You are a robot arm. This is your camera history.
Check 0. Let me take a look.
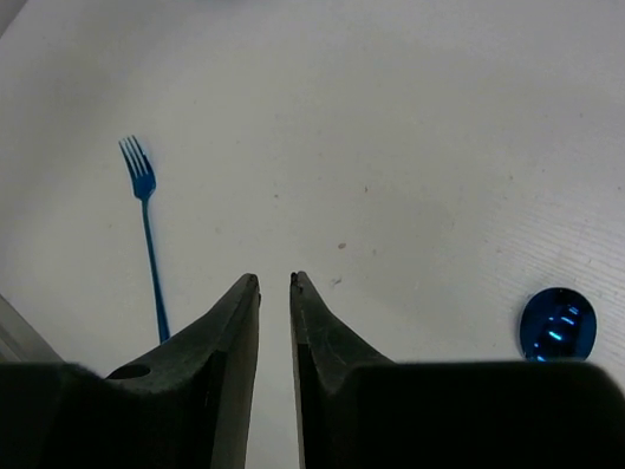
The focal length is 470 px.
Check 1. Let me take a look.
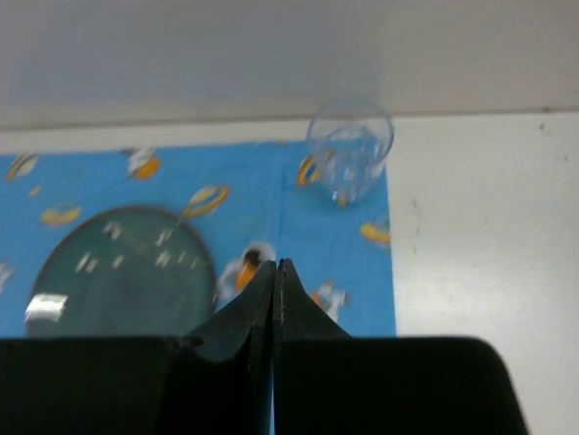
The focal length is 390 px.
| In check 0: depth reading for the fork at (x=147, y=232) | 0.403 m |
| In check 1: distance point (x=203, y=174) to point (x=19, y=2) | 0.238 m |
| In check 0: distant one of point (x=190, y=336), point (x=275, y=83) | point (x=275, y=83) |
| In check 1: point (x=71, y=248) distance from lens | 0.461 m |
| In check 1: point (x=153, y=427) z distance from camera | 0.030 m |
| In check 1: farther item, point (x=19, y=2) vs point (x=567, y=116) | point (x=567, y=116) |
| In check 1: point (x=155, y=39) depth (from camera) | 0.386 m |
